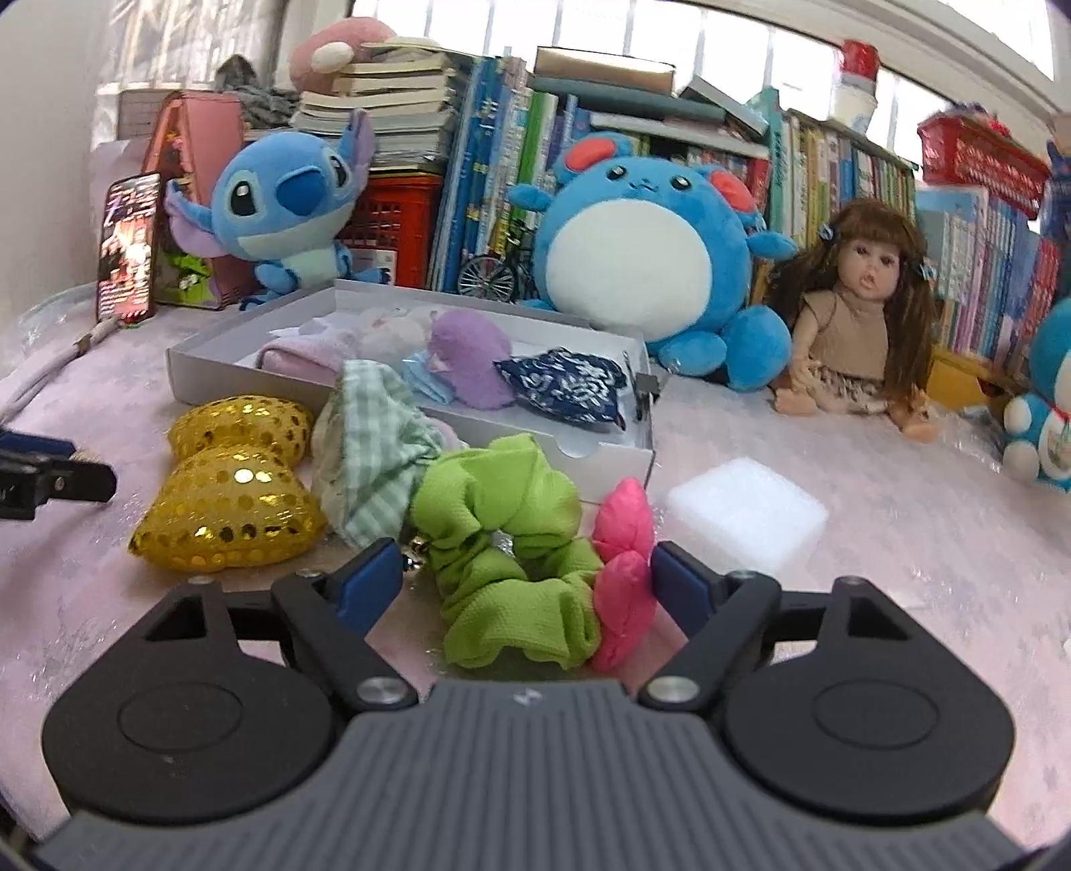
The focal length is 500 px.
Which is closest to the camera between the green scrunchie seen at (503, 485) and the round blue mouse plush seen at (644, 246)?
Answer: the green scrunchie
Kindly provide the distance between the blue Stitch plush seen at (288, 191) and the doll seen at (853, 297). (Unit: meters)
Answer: 0.528 meters
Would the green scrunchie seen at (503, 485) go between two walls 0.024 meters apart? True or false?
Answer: false
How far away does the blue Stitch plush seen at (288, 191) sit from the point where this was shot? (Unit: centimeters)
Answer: 35.6 centimeters
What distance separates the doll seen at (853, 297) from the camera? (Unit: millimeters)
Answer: 399 millimeters
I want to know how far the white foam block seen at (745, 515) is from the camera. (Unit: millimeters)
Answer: 159 millimeters
